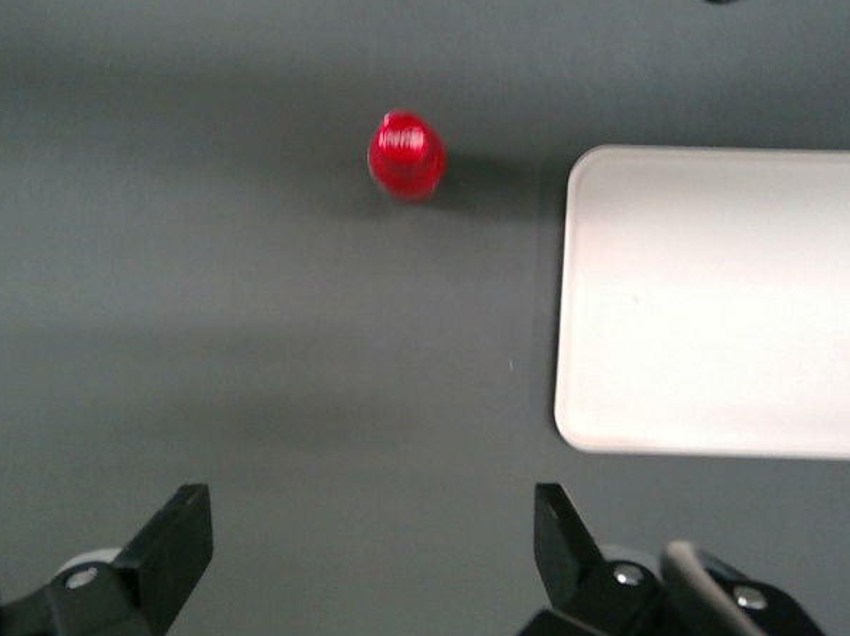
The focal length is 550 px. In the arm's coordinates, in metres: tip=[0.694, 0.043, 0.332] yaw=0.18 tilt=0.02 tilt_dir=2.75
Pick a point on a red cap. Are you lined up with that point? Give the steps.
Red cap: pixel (405, 148)
Going straight down, the gripper lands at: (399, 321)
Gap right in the picture ≈ 0.010 m
Gap up in the picture ≈ 0.122 m
Picture right, in the arm's axes = (cos(yaw), sin(yaw)) = (cos(0.18), sin(0.18)) = (0.984, 0.179)
Picture up, in the arm's axes = (-sin(yaw), cos(yaw)) = (-0.179, 0.984)
Move = gap right × picture right + gap up × picture up = 0.010 × (0.984, 0.179) + 0.122 × (-0.179, 0.984) = (-0.012, 0.122) m
Target = tip + move = (0.694, 0.043) + (-0.012, 0.122) = (0.682, 0.165) m
Length of the move = √((-0.012)² + 0.122²) = 0.123 m
Lined up (within 0.02 m)? 0.123 ≥ 0.02, so no
